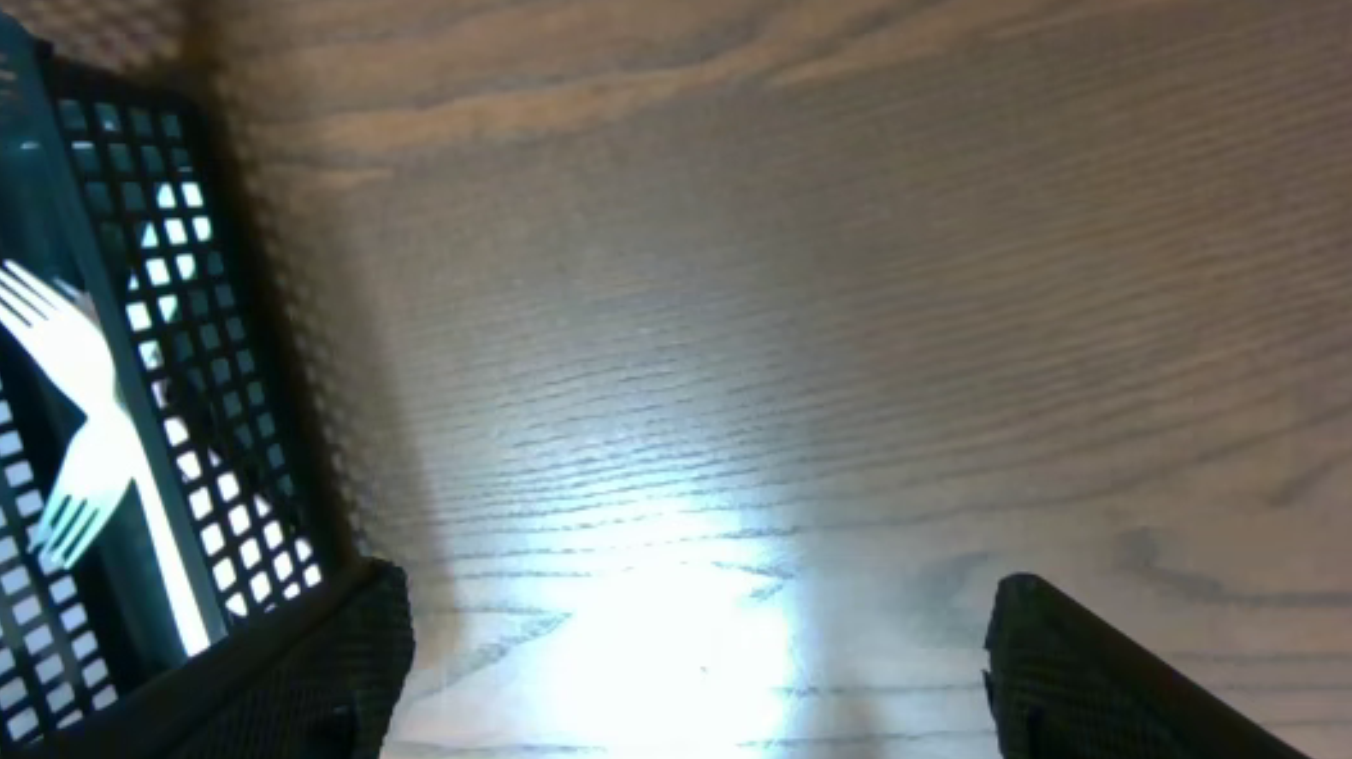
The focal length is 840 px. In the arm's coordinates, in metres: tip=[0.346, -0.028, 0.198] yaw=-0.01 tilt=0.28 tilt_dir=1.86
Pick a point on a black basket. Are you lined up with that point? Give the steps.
Black basket: pixel (70, 201)
Going straight down, the gripper lands at: (746, 333)
Offset right in the image ≈ -0.185 m
Offset up in the image ≈ 0.047 m
Image right, in the arm's axes = (cos(yaw), sin(yaw)) = (cos(-0.01), sin(-0.01)) = (1.000, -0.010)
Image up, in the arm's axes = (-sin(yaw), cos(yaw)) = (0.010, 1.000)
Move = offset right · image right + offset up · image up = -0.185 · (1.000, -0.010) + 0.047 · (0.010, 1.000) = (-0.185, 0.049) m
Target = tip + move = (0.346, -0.028) + (-0.185, 0.049) = (0.161, 0.021) m
Length of the move = √((-0.185)² + 0.049²) = 0.191 m
Lined up (within 0.02 m)? 0.191 ≥ 0.02, so no
